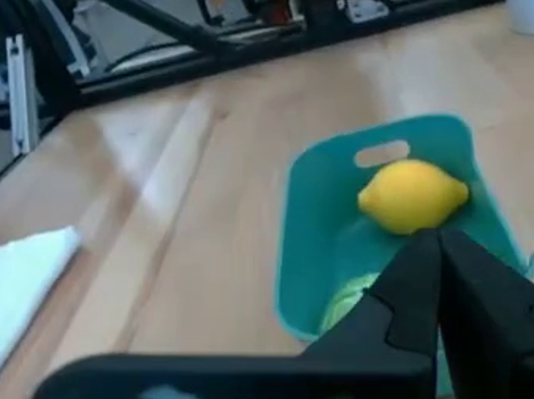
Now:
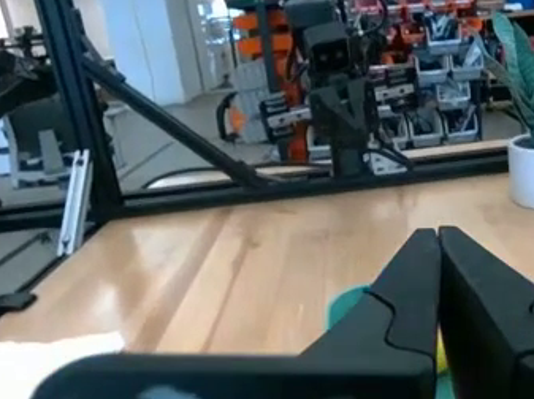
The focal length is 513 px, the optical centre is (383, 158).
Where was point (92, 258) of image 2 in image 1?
[51, 154]
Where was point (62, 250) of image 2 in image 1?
[18, 150]
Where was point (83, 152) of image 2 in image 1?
[15, 38]
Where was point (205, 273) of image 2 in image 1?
[170, 152]
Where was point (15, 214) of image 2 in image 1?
out of view
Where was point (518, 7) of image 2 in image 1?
out of view
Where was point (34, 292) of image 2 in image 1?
out of view
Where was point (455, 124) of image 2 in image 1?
out of view
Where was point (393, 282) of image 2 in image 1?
on the gripper
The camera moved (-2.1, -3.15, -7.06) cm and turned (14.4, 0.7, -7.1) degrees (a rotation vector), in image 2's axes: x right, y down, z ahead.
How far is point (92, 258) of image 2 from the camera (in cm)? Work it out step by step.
In image 1: (51, 154)
Lens distortion: small
Corrected for the turn = (51, 154) rotated by (-14.4, -0.7, 7.1) degrees = (30, 242)
Parallax in x = 30 - 92 = -62 px
Pixels from centre = 30 - 383 = -353 px
Depth = (focal length × move right - pixels from centre × move ahead) / parallax = (513 × (-2.1) - (-353) × (-7.06)) / (-62) = (-1077.3 - 2492.18) / (-62) = -3569.48 / (-62) = 57.6 cm
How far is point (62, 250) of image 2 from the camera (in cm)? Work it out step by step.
In image 1: (18, 150)
Lens distortion: too large to triangulate
Depth by eye ≈ 58.7 cm
